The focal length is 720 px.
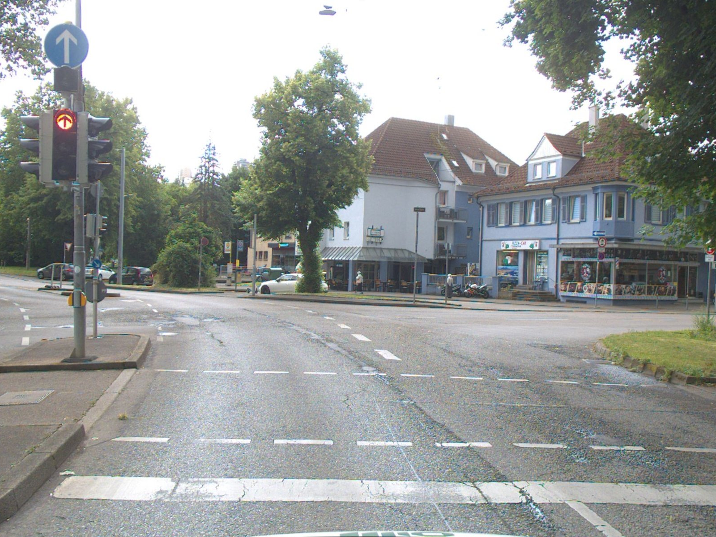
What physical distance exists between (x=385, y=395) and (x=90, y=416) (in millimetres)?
3337

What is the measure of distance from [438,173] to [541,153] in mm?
14241

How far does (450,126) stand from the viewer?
66.7 m

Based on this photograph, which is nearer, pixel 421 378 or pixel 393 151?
pixel 421 378

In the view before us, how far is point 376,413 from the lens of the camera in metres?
7.47

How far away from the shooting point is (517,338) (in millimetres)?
17452

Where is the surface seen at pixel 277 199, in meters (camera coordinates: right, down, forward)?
(-4.49, -3.64, 40.19)

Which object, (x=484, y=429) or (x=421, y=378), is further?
(x=421, y=378)

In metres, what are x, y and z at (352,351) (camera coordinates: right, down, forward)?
(-0.10, 1.44, 13.25)

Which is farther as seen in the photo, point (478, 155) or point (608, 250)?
point (478, 155)

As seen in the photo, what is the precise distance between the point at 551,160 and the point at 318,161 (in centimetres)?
2011

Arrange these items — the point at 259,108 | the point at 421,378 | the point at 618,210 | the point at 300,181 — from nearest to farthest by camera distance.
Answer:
the point at 421,378, the point at 259,108, the point at 300,181, the point at 618,210

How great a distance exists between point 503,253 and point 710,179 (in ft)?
128

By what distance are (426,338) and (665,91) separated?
766 cm

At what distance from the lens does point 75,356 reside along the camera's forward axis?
10.3 meters

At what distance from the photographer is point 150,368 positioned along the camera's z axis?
10512mm

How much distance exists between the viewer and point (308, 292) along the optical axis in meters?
38.6

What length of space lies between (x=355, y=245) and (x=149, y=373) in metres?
47.9

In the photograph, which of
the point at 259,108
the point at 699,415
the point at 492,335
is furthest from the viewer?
the point at 259,108

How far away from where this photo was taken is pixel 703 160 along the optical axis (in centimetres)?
1442

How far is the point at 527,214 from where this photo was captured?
5070cm

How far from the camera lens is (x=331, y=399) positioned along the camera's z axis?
820 centimetres

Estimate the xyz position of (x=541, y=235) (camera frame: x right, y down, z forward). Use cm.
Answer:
(1251, -213, 4925)
